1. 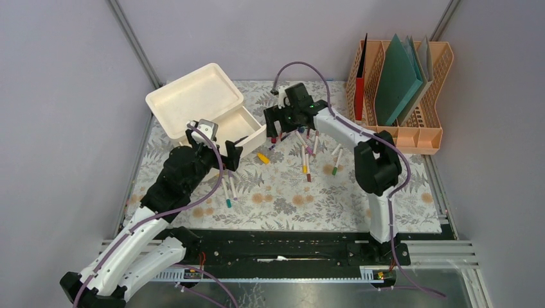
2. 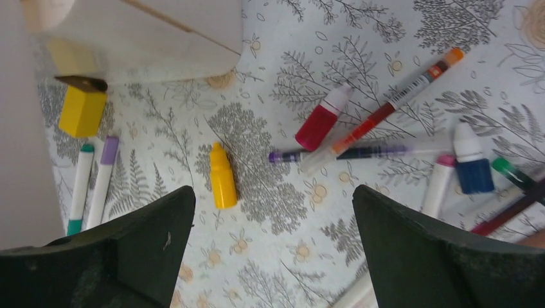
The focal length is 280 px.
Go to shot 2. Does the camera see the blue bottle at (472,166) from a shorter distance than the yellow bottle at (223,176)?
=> yep
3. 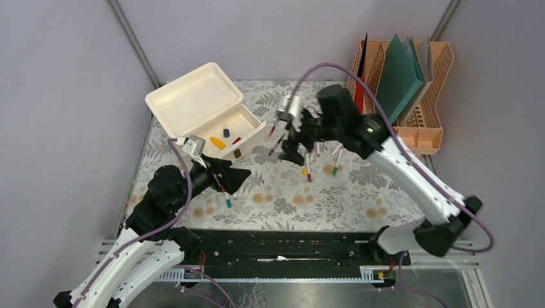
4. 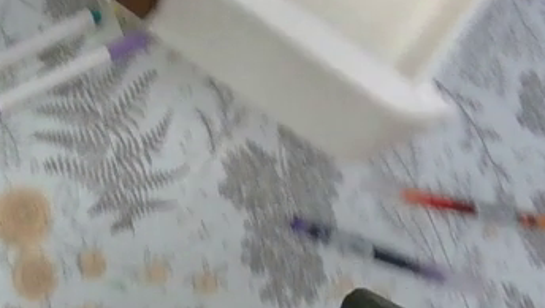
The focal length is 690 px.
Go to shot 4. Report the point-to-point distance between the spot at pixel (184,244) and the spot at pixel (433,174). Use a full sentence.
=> As the crow flies, the spot at pixel (184,244) to the spot at pixel (433,174) is 19.1 cm.
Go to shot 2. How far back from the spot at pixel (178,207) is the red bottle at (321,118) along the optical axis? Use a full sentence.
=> The front-to-back separation from the spot at pixel (178,207) back to the red bottle at (321,118) is 9.6 cm.
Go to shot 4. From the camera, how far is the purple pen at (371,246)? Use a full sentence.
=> The distance between the lens and the purple pen at (371,246) is 49.8 cm.
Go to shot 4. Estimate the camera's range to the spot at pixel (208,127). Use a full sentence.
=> The distance between the lens and the spot at pixel (208,127) is 49.1 cm.
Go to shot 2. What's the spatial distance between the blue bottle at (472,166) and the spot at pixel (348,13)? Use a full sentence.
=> The real-world distance between the blue bottle at (472,166) and the spot at pixel (348,13) is approximately 14.6 cm.
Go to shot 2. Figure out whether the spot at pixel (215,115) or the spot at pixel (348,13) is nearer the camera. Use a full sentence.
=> Between the spot at pixel (348,13) and the spot at pixel (215,115), the one that comes first in depth is the spot at pixel (348,13).
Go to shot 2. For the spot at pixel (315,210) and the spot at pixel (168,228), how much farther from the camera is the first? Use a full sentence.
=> The spot at pixel (315,210) sits deeper in the scene than the spot at pixel (168,228), by 13.6 cm.
